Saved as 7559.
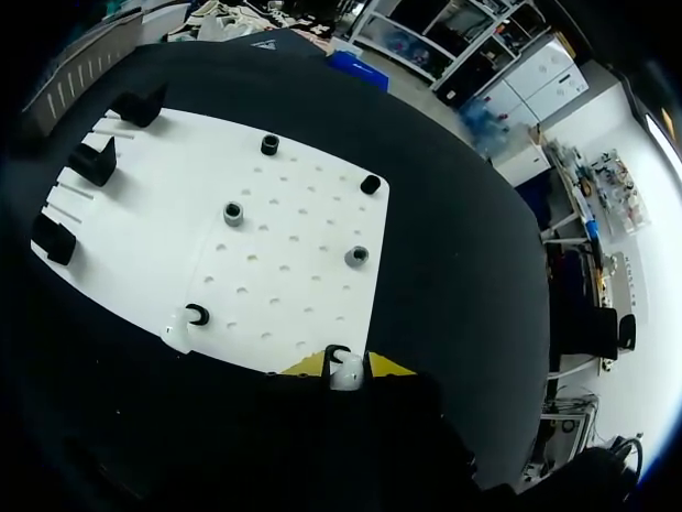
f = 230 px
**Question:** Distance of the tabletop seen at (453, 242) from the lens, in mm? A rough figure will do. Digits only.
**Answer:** 209

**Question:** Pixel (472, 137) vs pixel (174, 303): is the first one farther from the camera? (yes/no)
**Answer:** yes

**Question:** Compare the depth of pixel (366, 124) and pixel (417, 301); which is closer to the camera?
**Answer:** pixel (417, 301)

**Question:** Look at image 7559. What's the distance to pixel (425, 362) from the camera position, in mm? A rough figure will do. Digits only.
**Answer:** 157

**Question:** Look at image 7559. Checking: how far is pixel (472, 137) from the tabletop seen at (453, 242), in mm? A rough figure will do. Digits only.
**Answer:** 2701

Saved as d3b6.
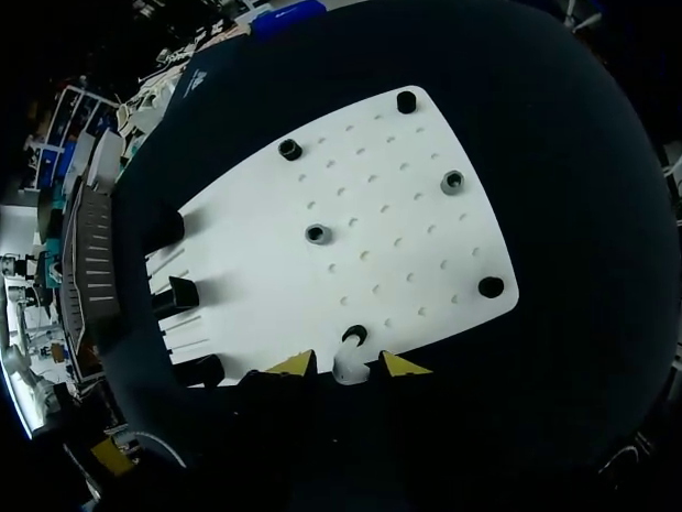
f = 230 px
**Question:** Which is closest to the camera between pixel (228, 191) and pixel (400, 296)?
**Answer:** pixel (400, 296)

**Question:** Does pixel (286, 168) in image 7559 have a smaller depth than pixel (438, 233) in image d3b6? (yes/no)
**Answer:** no

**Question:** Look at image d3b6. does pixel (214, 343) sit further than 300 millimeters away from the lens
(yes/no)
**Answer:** no

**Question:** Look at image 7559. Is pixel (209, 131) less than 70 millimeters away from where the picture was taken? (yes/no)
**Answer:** no

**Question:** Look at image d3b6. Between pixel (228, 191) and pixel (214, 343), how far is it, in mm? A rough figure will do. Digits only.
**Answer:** 119

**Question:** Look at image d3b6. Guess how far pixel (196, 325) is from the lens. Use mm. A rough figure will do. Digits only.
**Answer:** 164

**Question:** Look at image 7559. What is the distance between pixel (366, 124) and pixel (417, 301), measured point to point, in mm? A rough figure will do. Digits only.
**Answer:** 182

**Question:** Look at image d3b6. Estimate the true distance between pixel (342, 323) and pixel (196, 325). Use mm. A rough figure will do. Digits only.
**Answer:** 130

